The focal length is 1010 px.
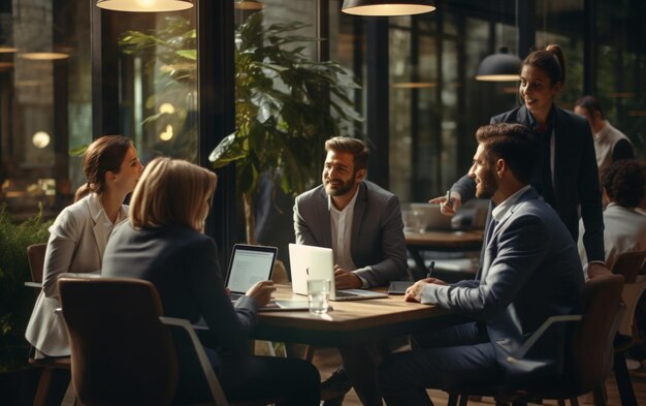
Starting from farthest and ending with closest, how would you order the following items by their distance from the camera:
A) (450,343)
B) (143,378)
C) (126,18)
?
(126,18) > (450,343) > (143,378)

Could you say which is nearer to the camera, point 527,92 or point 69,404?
point 527,92

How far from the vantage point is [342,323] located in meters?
3.15

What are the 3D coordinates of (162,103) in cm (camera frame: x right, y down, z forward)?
(-82, -51, 516)

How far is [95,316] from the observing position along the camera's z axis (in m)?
3.00

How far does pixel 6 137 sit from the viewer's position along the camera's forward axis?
5.04 meters

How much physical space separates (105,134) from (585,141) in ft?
7.13

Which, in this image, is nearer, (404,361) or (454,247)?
(404,361)

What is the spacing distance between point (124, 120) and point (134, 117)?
0.33 feet

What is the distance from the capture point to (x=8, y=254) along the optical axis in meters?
4.61

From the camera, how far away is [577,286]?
11.2 feet

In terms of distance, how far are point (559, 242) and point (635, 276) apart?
3.74 ft

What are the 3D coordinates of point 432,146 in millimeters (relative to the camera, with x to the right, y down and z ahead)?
(918, -474, 8406)

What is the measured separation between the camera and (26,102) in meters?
5.14

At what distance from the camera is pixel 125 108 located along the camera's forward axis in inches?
190

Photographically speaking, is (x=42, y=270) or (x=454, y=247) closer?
(x=42, y=270)

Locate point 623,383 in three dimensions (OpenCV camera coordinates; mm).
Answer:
(1281, 769, 4285)

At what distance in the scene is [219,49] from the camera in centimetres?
523

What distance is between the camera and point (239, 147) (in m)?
5.31

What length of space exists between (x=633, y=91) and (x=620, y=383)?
18.6 feet

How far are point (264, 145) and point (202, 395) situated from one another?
2537 millimetres

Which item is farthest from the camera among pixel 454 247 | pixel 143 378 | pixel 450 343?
pixel 454 247

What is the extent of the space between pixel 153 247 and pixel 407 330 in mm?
946
